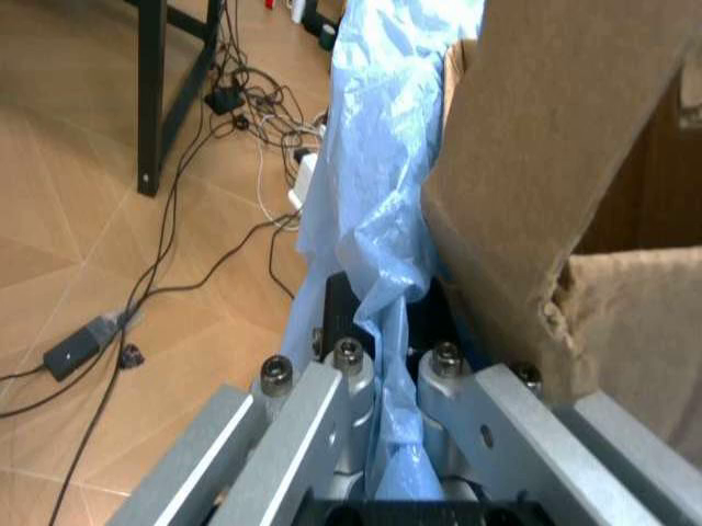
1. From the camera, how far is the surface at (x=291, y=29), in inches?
88.8
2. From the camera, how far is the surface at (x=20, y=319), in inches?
32.8
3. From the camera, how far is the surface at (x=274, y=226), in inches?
52.0
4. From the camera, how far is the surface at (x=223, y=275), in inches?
44.1
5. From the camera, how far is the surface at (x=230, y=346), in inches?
39.8
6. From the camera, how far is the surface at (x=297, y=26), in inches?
91.2
